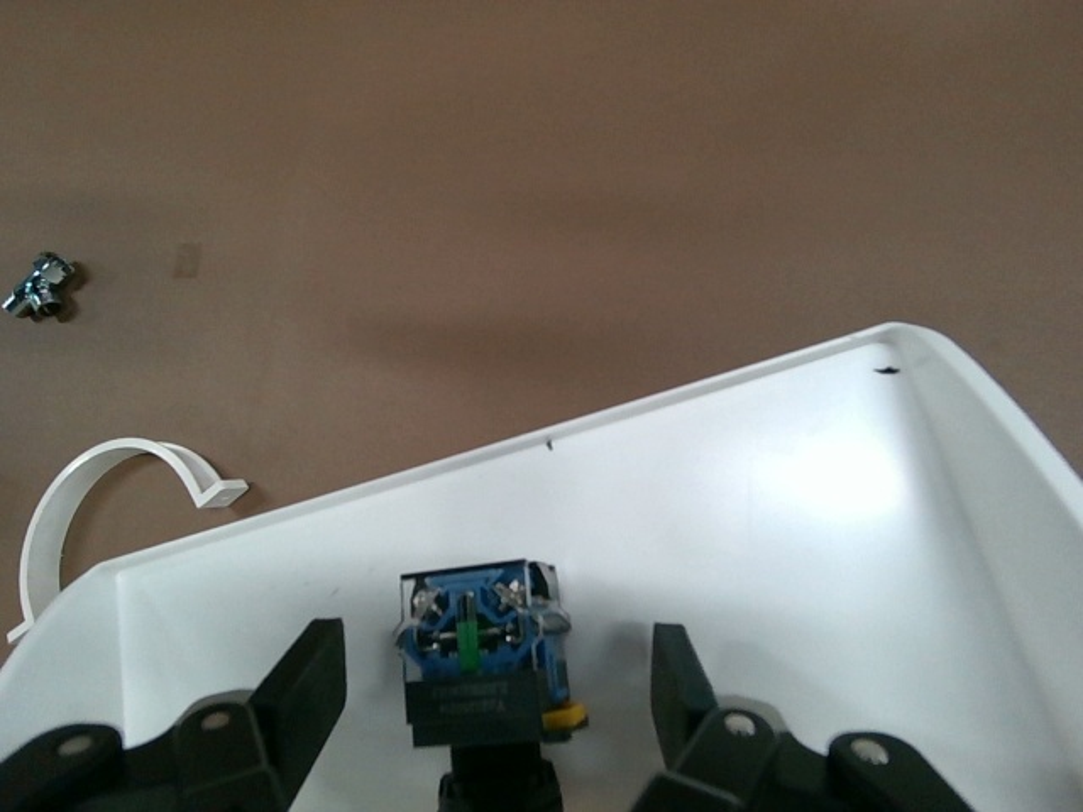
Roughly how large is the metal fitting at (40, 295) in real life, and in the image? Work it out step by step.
Physical size ~ 6.1 cm
Edges: (24, 317), (67, 260)
Size in the image = sqrt((67 - 24)**2 + (317 - 260)**2) = 71 px
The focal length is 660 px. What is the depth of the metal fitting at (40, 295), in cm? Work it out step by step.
Depth = focal length * physical size / size in the image = 660 * 6.1 / 71 = 56.7 cm
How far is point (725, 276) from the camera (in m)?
0.396
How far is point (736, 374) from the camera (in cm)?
17.3
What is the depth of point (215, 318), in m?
0.489
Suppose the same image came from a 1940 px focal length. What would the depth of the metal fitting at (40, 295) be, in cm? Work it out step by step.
Depth = focal length * physical size / size in the image = 1940 * 6.1 / 71 = 166.7 cm
